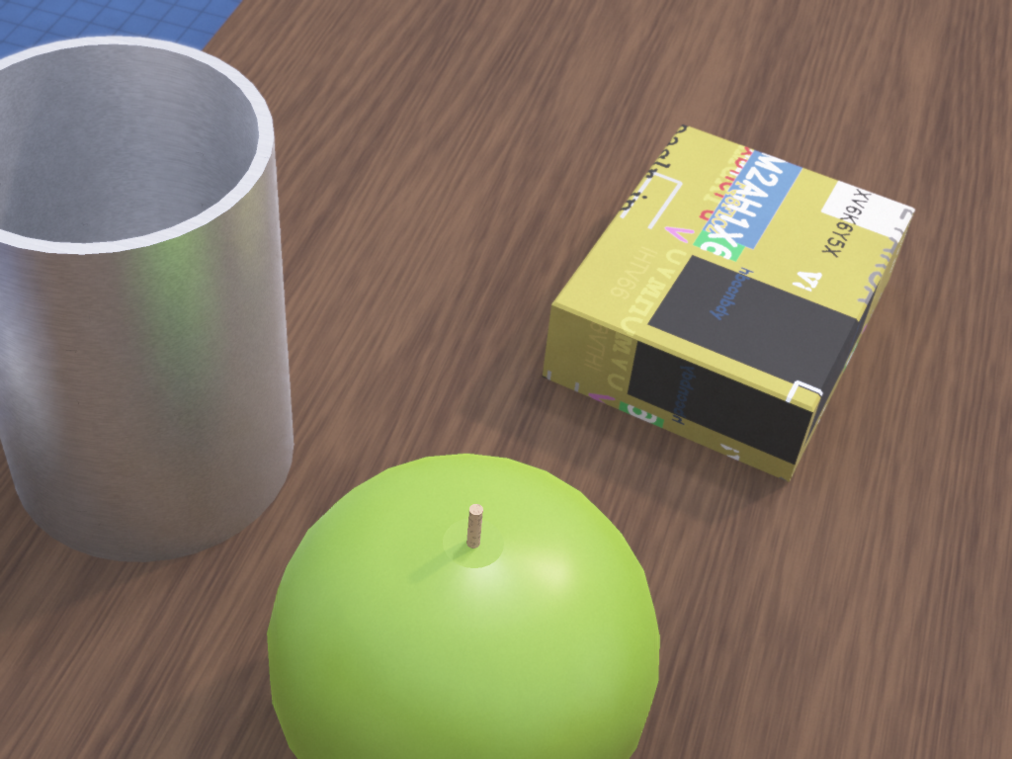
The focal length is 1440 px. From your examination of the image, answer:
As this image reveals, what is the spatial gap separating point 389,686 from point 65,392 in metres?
0.10

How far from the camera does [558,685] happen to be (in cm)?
25.8

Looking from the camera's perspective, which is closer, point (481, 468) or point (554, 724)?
point (554, 724)

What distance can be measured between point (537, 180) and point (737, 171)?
6.7 centimetres

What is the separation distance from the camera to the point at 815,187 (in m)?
0.41

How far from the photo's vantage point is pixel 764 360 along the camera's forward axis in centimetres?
36.1

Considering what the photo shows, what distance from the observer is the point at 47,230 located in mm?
341

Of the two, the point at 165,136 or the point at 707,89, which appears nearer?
the point at 165,136

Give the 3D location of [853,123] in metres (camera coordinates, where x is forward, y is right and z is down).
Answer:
(0.478, 0.115, -0.085)

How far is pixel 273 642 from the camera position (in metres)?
0.28

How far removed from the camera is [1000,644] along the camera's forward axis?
344mm

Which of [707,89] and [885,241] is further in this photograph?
[707,89]

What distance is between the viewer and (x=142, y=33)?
1769mm

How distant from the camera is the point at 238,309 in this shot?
30.1 cm

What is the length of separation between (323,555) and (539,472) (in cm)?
4.7

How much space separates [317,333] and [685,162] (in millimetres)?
115

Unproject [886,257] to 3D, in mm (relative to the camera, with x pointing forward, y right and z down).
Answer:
(391, 103, -33)
